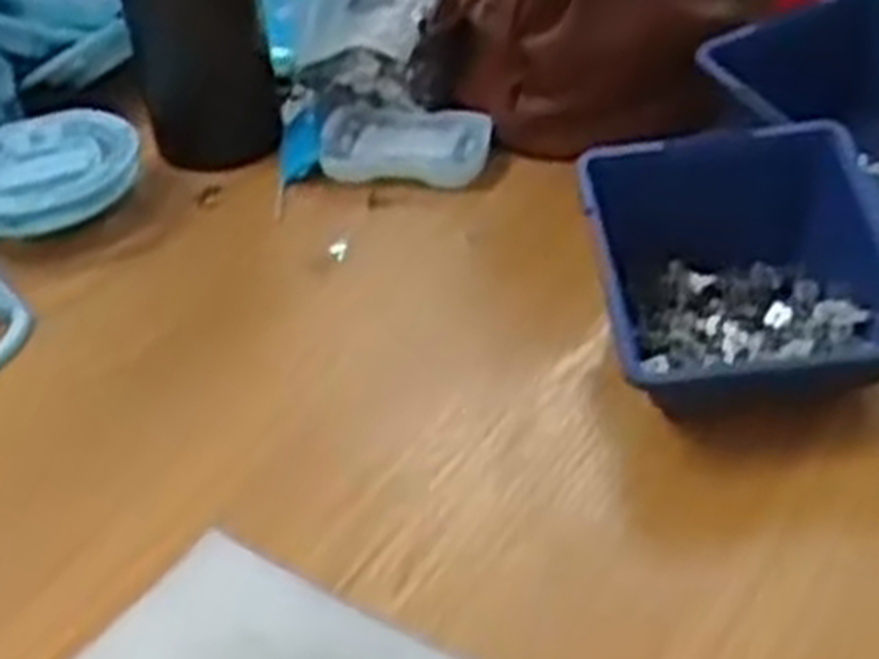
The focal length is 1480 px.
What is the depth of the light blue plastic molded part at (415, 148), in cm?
79.4
